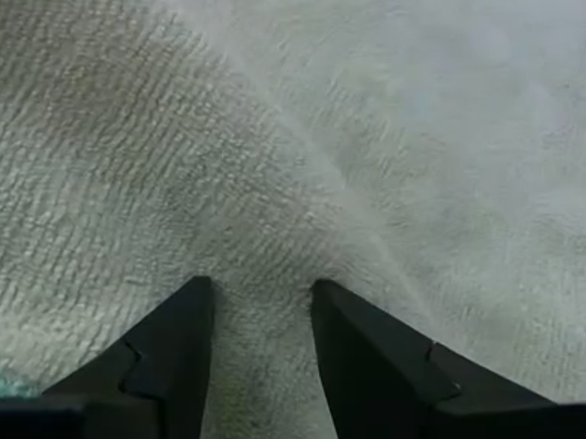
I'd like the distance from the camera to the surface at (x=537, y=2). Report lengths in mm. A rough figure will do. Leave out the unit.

168

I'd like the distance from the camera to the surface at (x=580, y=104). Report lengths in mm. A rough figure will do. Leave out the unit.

169

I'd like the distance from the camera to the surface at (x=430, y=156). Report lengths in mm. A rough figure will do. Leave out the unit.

136

